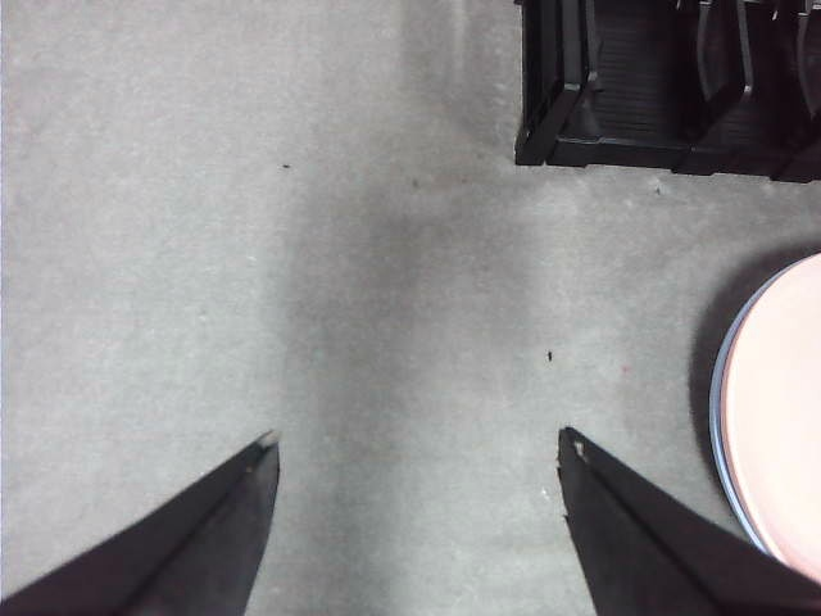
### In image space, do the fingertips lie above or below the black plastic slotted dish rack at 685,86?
In the photo, the fingertips are below the black plastic slotted dish rack at 685,86.

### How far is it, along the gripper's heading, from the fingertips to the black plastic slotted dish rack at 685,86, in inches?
Approximately 10.9 inches.

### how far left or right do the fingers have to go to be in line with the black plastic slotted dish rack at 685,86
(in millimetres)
I'd say 161 millimetres to the right.

